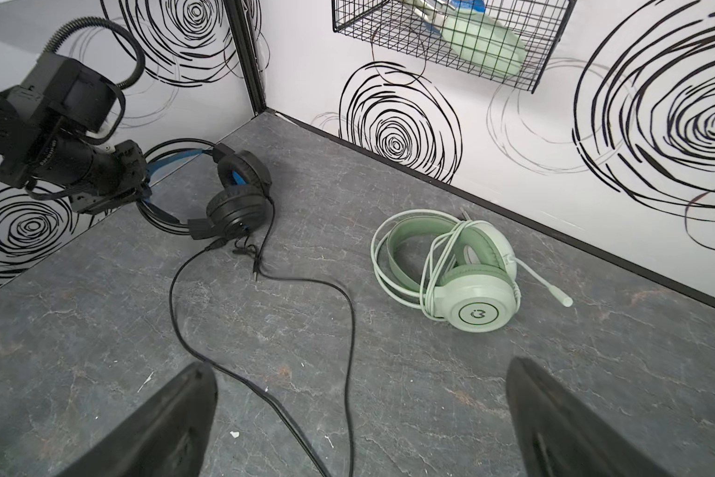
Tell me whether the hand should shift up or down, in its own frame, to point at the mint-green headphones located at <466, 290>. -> down
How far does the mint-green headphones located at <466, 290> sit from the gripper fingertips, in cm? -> 34.4
